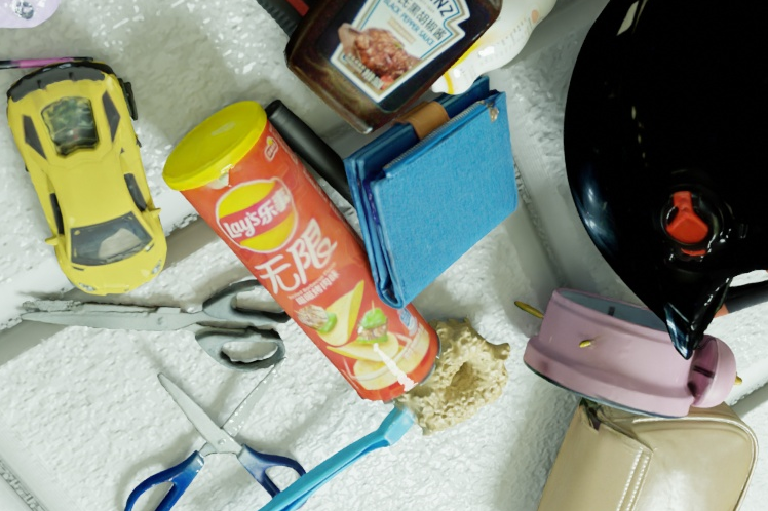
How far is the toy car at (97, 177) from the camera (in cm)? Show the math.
Edges: (57, 65), (121, 294)
True size parallel to the image plane ≈ 14.0 cm
Apparent size = √((121 − 57)² + (294 − 65)²) = 238 px
Focal length ≈ 940 px
Depth = focal length × true size ÷ apparent size = 940 × 14.0 ÷ 238 = 55.3 cm
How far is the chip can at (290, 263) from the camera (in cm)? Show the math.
Edges: (196, 126), (426, 376)
True size parallel to the image plane ≈ 21.6 cm
Apparent size = √((426 − 196)² + (376 − 126)²) = 340 px
Depth = focal length × true size ÷ apparent size = 940 × 21.6 ÷ 340 = 59.7 cm
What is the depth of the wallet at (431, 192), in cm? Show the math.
Edges: (485, 78), (391, 306)
True size parallel to the image plane ≈ 15.6 cm
Apparent size = √((485 − 391)² + (306 − 78)²) = 247 px
Depth = focal length × true size ÷ apparent size = 940 × 15.6 ÷ 247 = 59.4 cm
